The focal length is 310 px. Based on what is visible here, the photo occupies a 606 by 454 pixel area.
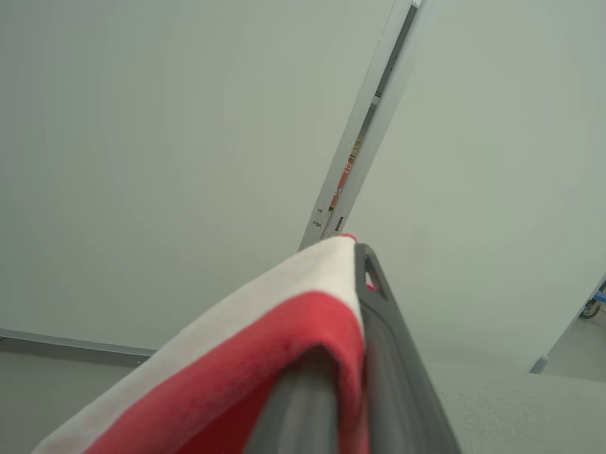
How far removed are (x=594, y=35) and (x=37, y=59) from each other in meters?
1.078

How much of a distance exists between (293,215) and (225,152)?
181 millimetres

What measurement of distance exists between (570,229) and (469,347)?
1.502 ft

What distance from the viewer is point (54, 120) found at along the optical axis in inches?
22.19

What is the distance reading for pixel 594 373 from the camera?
1.465 meters

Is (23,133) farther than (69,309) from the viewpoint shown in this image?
No

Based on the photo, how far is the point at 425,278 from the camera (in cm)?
77.9

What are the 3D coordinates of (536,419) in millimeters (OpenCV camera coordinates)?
(398, 330, 454)

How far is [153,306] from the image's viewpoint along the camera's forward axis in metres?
0.702

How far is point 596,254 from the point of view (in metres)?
0.842

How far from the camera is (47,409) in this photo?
0.615 metres

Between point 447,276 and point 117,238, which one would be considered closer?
point 117,238

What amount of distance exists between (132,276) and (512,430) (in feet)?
2.447

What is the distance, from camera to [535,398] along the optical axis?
1.695 ft

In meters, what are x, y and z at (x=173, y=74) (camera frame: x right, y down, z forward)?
(-0.215, -0.256, 0.563)

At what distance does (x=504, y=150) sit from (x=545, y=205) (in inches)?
8.66

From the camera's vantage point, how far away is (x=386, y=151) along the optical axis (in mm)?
656

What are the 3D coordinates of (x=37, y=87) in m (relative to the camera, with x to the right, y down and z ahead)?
(-0.424, -0.222, 0.544)

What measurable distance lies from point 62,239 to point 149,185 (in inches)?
7.85

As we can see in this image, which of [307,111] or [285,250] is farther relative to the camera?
[285,250]

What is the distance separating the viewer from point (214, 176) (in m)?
0.631
